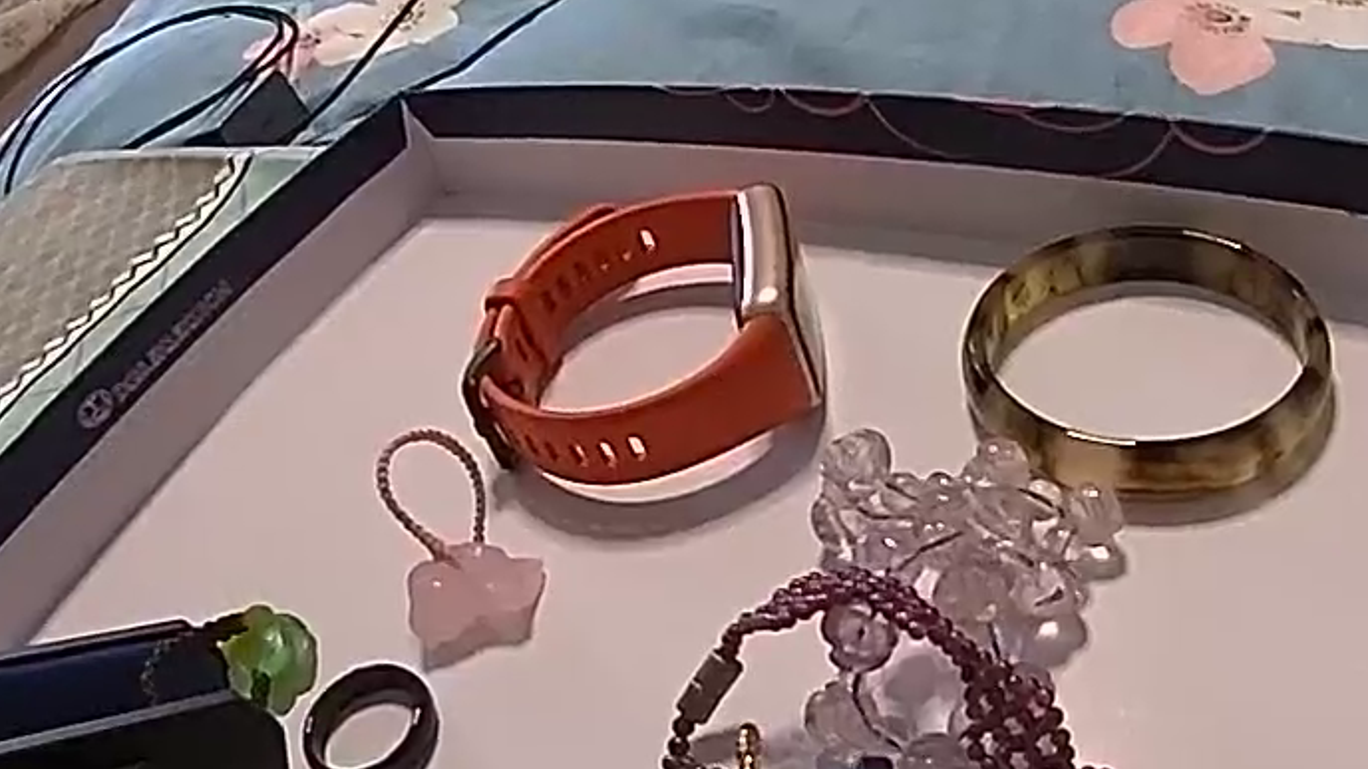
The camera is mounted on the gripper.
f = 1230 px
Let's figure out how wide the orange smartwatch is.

Somewhere near 63 millimeters.

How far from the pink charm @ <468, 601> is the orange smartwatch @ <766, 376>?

They're about 60 millimeters apart.

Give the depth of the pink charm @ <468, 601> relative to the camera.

190 millimeters from the camera.

